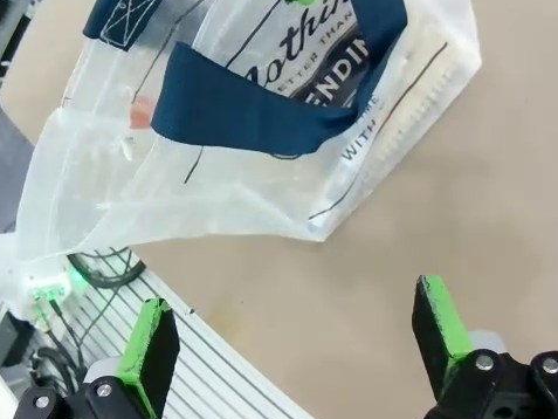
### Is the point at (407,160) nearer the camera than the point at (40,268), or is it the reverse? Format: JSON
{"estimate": "point at (407,160)"}

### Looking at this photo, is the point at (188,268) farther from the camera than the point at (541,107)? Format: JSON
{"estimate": true}

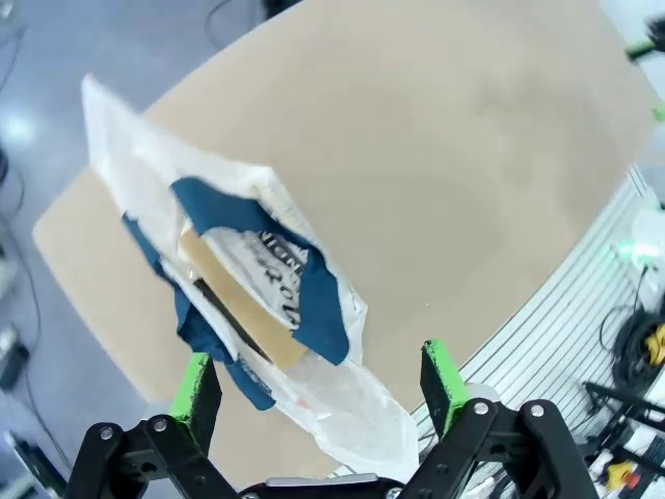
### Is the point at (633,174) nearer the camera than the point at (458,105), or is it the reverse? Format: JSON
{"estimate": "point at (458,105)"}

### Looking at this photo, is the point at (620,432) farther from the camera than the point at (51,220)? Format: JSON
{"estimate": true}

